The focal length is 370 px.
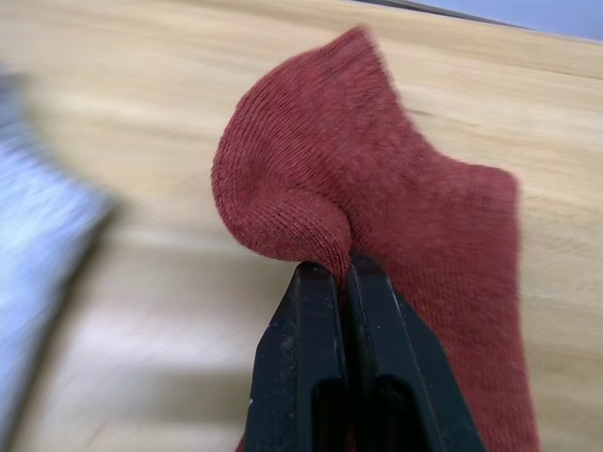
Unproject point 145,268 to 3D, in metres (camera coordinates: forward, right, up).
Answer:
(0.122, -0.052, -0.015)

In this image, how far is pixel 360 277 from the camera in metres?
0.077

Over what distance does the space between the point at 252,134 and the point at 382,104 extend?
1.82 inches

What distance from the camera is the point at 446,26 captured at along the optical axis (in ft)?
0.578

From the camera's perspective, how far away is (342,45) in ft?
0.368

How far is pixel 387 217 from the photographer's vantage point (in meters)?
0.107

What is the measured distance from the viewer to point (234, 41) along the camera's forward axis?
165 mm

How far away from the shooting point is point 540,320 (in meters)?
0.119

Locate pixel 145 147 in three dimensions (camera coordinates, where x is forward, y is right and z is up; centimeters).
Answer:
(14.0, -6.0, 2.9)

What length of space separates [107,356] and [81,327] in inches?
0.49

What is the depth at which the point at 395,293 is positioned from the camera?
7.3 cm

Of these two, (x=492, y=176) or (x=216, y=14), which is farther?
(x=216, y=14)

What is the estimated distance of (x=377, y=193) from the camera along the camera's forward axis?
10.8cm

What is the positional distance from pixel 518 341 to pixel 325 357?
0.209 ft

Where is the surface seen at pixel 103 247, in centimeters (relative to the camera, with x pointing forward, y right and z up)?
(12.3, -6.7, -0.8)

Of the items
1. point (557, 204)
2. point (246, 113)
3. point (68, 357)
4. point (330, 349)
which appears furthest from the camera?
point (557, 204)

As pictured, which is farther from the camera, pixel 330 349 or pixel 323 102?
pixel 323 102

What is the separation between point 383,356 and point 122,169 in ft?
0.384

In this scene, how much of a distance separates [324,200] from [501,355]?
0.197 ft

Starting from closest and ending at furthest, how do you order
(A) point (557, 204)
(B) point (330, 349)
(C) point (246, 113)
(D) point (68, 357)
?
(B) point (330, 349)
(C) point (246, 113)
(D) point (68, 357)
(A) point (557, 204)

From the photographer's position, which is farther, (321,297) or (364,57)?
(364,57)

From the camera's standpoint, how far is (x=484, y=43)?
176mm

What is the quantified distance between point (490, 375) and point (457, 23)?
163 millimetres
